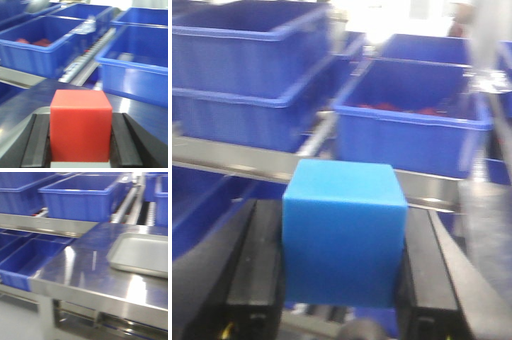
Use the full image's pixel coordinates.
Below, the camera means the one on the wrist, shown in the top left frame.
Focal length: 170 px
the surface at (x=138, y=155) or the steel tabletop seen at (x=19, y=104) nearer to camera the surface at (x=138, y=155)
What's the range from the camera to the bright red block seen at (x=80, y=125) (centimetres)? 9.8 centimetres
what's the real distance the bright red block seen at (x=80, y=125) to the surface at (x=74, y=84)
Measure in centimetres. 64.6 centimetres
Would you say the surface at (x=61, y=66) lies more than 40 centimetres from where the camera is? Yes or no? yes
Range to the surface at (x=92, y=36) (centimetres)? 104.6 centimetres
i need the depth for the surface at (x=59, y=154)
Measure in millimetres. 105 millimetres
